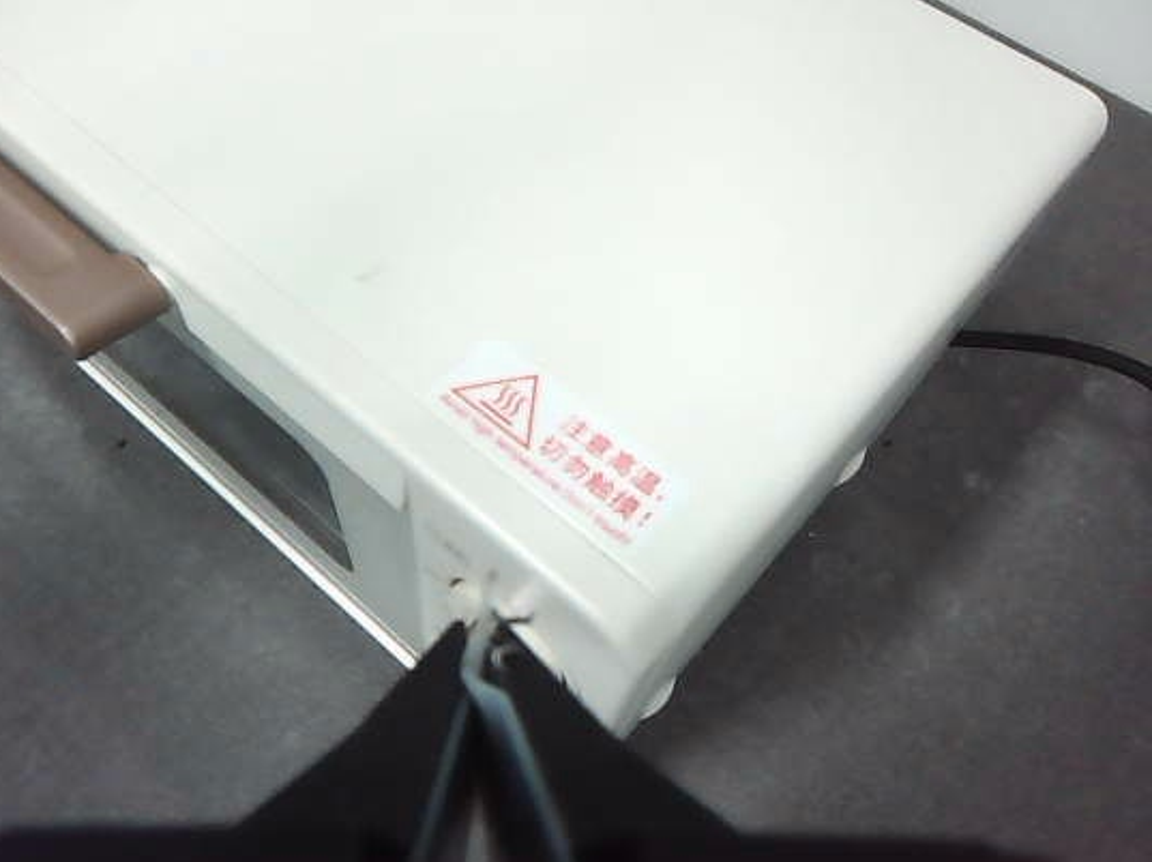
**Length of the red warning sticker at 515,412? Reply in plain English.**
The estimate for the length of the red warning sticker at 515,412 is 51 millimeters.

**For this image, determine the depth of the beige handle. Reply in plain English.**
The camera sees the beige handle at a depth of 221 millimeters.

